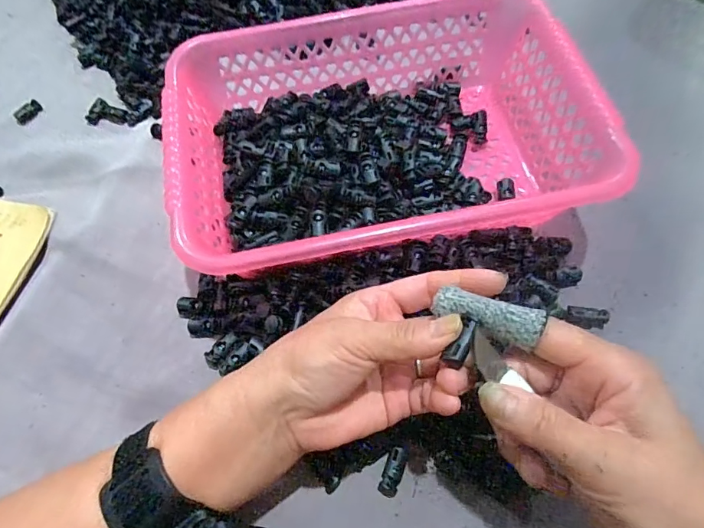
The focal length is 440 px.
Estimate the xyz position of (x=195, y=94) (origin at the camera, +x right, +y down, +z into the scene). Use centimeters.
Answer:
(-12.7, -13.7, 36.4)

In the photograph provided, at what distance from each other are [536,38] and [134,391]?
41.4cm

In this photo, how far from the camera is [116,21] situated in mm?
493

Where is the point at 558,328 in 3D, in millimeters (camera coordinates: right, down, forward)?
(98, 31, 207)

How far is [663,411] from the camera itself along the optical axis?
0.182m

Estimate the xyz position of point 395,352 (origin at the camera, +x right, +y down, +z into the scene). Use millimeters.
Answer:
(21, 44, 215)

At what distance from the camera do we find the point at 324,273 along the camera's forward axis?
0.312 m

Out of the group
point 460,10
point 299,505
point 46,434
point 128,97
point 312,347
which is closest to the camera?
point 312,347

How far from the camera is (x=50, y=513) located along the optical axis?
0.210 m

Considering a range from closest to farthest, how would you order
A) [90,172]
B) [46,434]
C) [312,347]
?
[312,347] → [46,434] → [90,172]

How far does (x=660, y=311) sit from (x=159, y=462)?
1.136ft

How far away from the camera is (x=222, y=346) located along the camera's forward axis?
1.024ft

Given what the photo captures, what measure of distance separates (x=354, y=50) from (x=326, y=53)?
2.4 cm

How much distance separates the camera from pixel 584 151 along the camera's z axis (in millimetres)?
323

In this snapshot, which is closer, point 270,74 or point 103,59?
point 270,74

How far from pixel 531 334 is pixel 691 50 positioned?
0.416 meters

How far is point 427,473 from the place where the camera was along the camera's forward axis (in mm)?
274

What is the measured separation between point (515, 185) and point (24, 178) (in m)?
0.461

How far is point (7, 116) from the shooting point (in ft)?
1.538

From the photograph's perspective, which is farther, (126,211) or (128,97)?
(128,97)

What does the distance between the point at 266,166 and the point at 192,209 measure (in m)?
0.069

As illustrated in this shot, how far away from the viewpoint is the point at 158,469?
0.703 ft

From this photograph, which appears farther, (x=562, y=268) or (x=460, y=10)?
(x=460, y=10)
